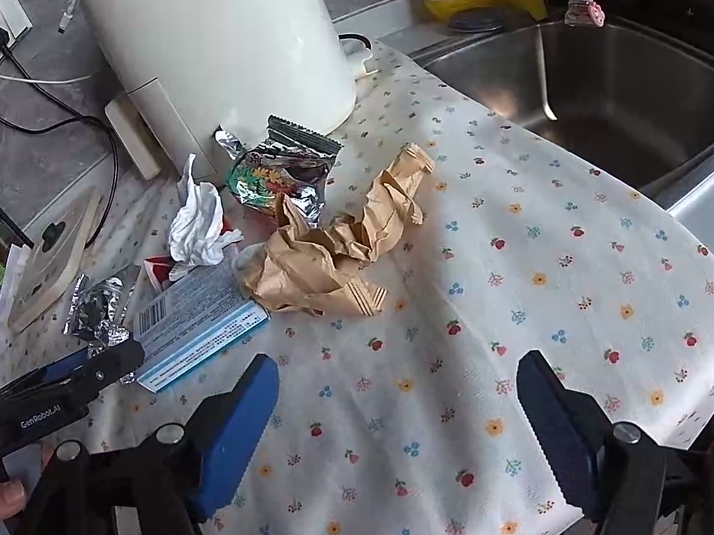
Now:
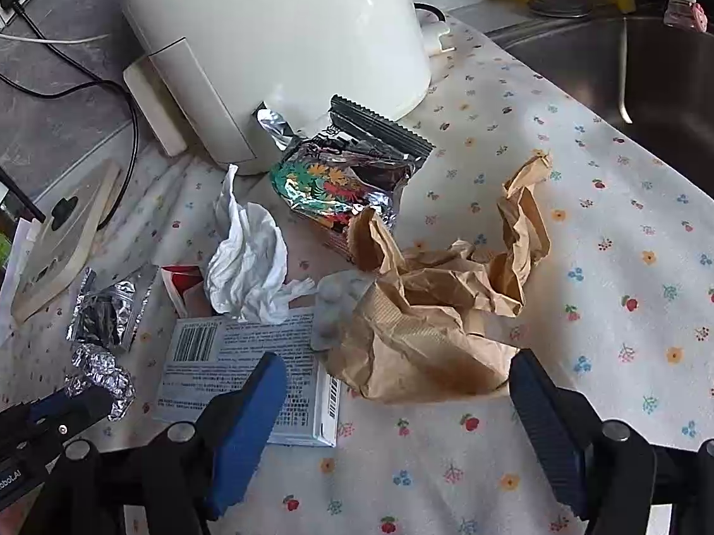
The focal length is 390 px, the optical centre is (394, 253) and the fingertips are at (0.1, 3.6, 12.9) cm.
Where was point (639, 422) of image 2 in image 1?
[509, 332]
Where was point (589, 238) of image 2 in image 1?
[464, 199]
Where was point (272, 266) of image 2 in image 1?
[212, 222]
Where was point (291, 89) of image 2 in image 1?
[241, 113]
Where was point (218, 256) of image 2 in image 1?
[177, 219]
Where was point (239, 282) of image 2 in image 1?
[191, 236]
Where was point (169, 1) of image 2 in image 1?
[144, 49]
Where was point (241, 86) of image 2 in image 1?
[202, 114]
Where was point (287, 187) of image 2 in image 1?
[238, 187]
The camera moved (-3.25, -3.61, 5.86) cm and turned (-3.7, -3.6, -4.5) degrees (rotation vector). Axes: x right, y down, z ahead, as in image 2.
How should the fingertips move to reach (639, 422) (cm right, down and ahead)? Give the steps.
In image 1: (509, 332)
Lens distortion: too large to triangulate
Depth ≈ 12.0 cm
Right of the camera ≈ 9.6 cm
Down from the camera ≈ 6.7 cm
Offset = (right, down, depth) − fingertips = (9.6, 6.7, 12.0) − (0.1, 3.6, 12.9) = (9.5, 3.1, -0.9) cm
Would the fingertips close on that exact spot? no
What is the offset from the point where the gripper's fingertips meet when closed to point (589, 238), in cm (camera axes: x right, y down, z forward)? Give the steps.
In image 1: (464, 199)
Lens distortion: too large to triangulate
Depth ≈ 16.9 cm
Right of the camera ≈ 9.3 cm
Down from the camera ≈ -0.7 cm
Offset = (right, down, depth) − fingertips = (9.3, -0.7, 16.9) − (0.1, 3.6, 12.9) = (9.2, -4.3, 4.0) cm
Would the fingertips close on that exact spot? no
